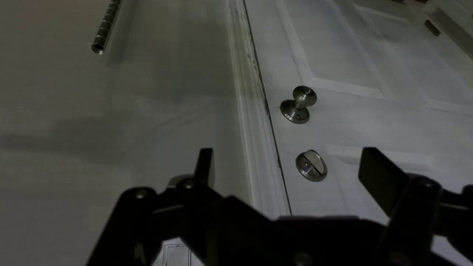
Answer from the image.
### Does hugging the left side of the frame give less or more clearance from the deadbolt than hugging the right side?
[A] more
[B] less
A

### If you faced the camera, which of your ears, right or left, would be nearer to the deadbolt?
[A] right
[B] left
B

